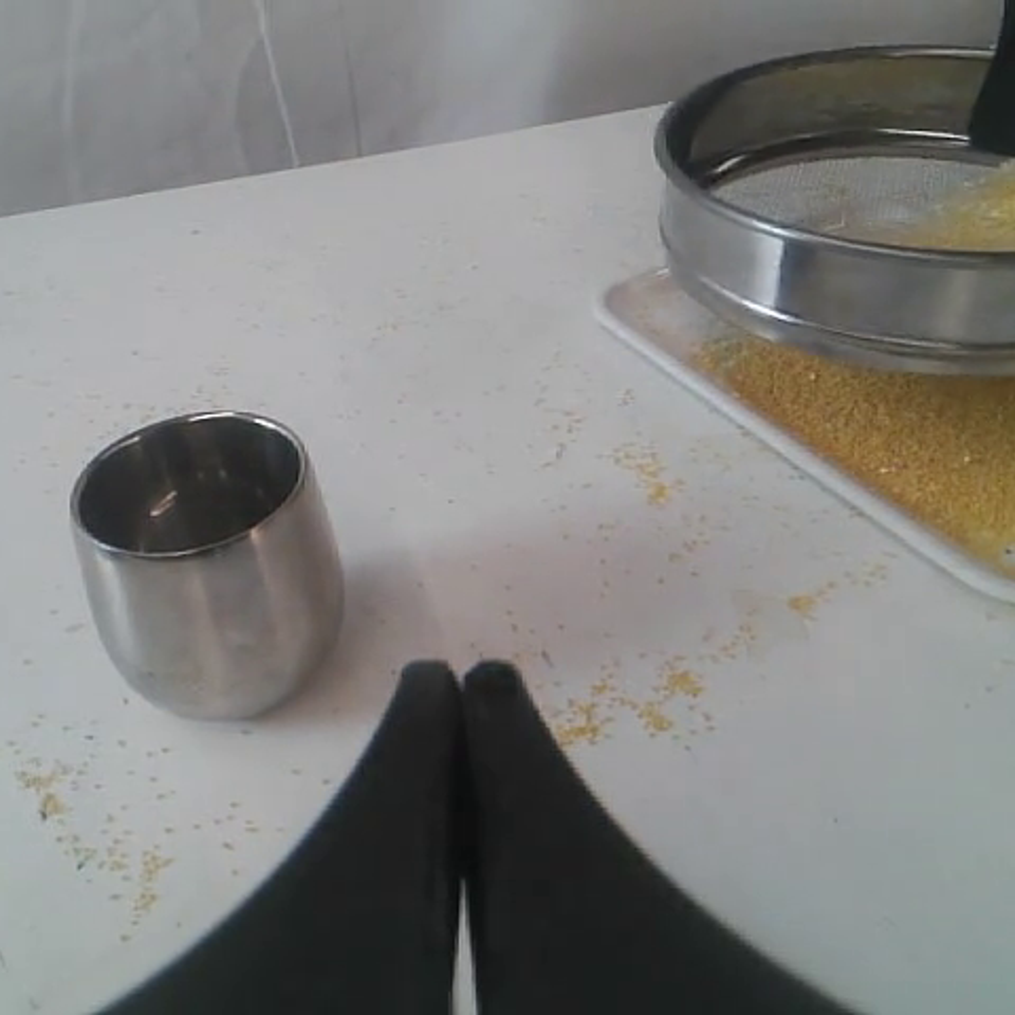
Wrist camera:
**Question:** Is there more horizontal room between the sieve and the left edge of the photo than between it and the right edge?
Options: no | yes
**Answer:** yes

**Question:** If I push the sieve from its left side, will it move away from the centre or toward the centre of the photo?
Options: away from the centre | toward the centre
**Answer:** away from the centre

